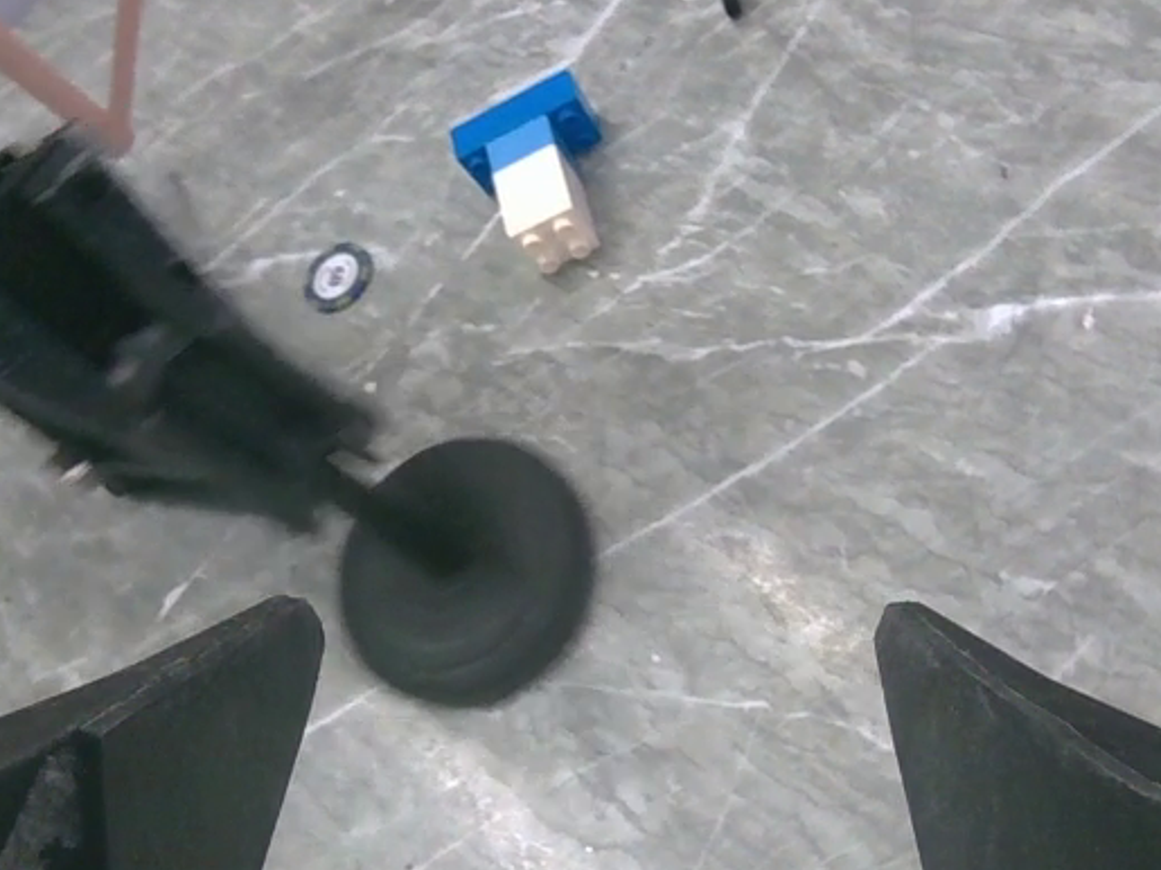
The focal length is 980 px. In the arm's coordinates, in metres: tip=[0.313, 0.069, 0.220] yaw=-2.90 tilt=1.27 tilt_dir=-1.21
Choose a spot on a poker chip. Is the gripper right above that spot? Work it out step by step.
Poker chip: at (341, 269)
Going straight down, the gripper lands at: (838, 773)
Gap right in the image ≈ -0.234 m
Gap up in the image ≈ 0.259 m
Image right, in the arm's axes = (cos(yaw), sin(yaw)) = (cos(-2.90), sin(-2.90)) = (-0.971, -0.239)
Image up, in the arm's axes = (-sin(yaw), cos(yaw)) = (0.239, -0.971)
Move = gap right · image right + gap up · image up = -0.234 · (-0.971, -0.239) + 0.259 · (0.239, -0.971) = (0.289, -0.196) m
Target = tip + move = (0.313, 0.069) + (0.289, -0.196) = (0.602, -0.127) m
Distance to move = √(0.289² + (-0.196)²) = 0.349 m
Lined up (within 0.02 m)? 0.349 ≥ 0.02, so no
